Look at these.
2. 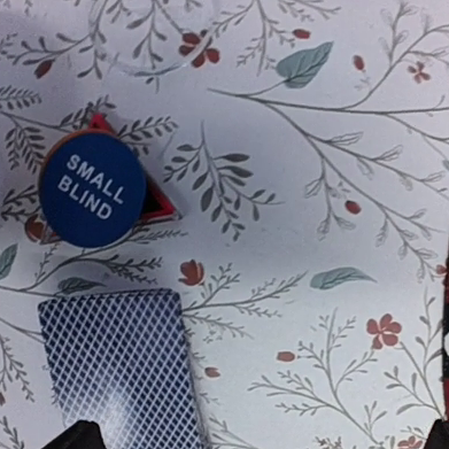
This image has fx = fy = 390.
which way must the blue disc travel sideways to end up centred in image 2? Right.
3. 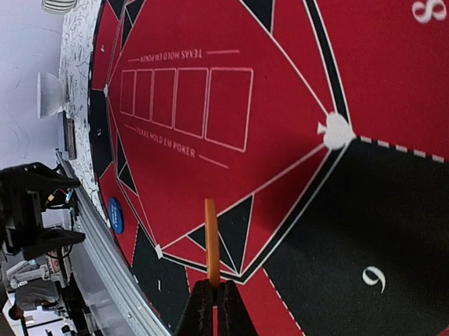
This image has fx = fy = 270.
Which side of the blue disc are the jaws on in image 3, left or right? Right.
